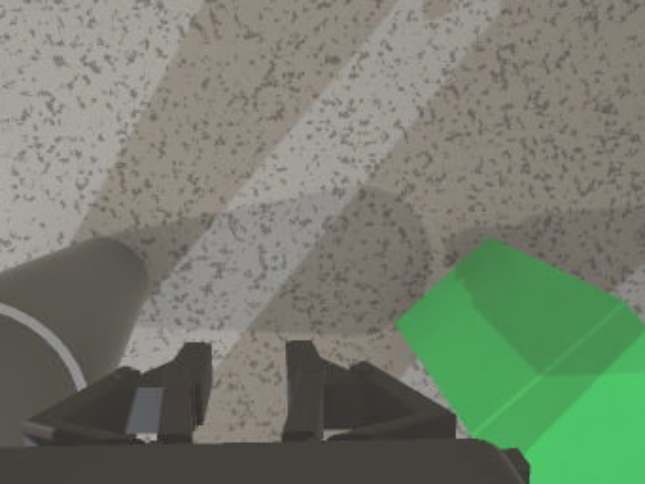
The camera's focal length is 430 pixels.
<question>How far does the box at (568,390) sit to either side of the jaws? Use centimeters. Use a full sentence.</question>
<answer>I need to move sideways to line up with the box at (568,390), and the move is 11.3 cm right.</answer>
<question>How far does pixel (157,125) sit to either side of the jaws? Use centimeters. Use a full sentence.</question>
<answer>I need to move sideways to line up with pixel (157,125), and the move is 5.2 cm left.</answer>
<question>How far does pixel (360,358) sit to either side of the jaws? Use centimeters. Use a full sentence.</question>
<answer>I need to move sideways to line up with pixel (360,358), and the move is 5.8 cm right.</answer>
